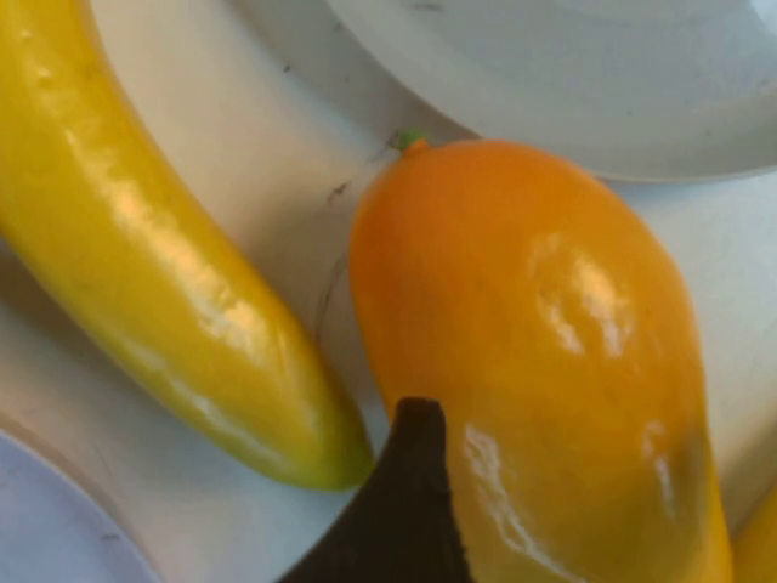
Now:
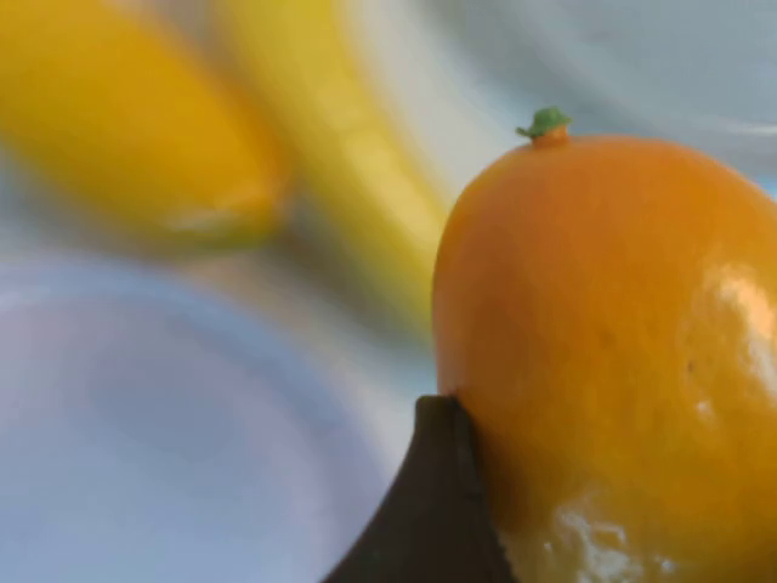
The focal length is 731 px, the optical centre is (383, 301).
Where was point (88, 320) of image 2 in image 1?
out of view
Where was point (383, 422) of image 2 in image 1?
[170, 529]
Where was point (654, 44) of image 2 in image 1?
[437, 36]
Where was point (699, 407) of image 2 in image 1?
moved
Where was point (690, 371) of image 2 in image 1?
moved
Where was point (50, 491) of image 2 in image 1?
out of view
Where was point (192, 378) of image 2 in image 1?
out of view
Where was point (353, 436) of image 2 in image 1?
[137, 550]
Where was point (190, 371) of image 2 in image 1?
out of view
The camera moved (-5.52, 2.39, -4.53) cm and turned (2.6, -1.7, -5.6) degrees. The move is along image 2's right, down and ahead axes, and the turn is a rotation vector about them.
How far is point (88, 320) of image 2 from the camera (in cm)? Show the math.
Match in image 1: out of view, so can't triangulate
Depth by eye ~ 23.2 cm
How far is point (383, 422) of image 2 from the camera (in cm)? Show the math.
Match in image 1: (170, 529)
Lens distortion: small
Without the rotation = (170, 529) rotated by (-2.6, 1.7, 5.6) degrees = (167, 543)
Shift in x = 167 - 383 = -216 px
Pixels from centre = 167 - 383 = -216 px
Depth = (focal length * move right - pixels from centre * move ahead) / shift = (731 * (-5.52) - (-216) * (-4.53)) / (-216) = (-4035.12 - 978.48) / (-216) = -5013.6 / (-216) = 23.2 cm
